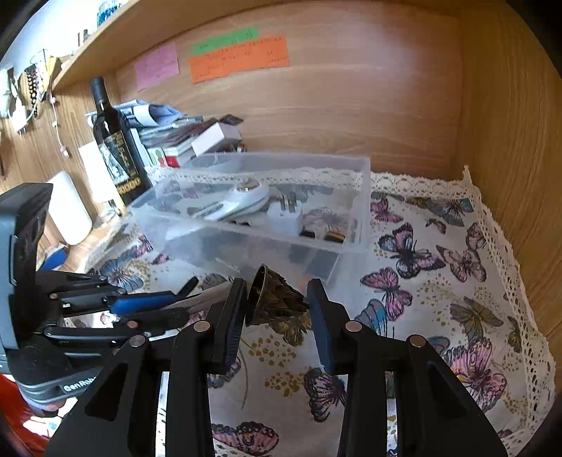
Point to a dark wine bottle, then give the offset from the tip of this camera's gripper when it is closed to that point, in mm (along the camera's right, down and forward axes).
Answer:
(114, 140), offset (-283, -199, 146)

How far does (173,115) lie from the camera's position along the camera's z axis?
37.9cm

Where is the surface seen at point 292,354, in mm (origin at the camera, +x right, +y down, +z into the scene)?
(13, 93, 147)

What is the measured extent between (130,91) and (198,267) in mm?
522

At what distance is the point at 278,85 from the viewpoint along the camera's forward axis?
1.051 ft

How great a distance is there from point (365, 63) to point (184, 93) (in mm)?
364

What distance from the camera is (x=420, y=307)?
15.3cm

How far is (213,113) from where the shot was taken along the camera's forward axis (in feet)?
1.27

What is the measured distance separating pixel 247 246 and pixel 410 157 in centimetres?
34.8

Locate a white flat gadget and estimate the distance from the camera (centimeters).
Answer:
(242, 200), 27.0 centimeters

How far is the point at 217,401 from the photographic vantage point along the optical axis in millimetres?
119

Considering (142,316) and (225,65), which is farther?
(225,65)

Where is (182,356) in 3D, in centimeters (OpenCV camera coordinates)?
(-3.1, 4.1, 5.9)

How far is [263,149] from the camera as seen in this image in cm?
41.2

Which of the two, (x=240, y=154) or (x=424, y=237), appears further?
(x=240, y=154)

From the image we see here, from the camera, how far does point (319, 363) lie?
13.8 cm

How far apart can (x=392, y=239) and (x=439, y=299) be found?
0.09 meters

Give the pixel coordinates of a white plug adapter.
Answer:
(286, 214)

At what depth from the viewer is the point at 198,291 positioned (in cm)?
20.2

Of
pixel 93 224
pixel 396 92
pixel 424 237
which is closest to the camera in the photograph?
pixel 424 237
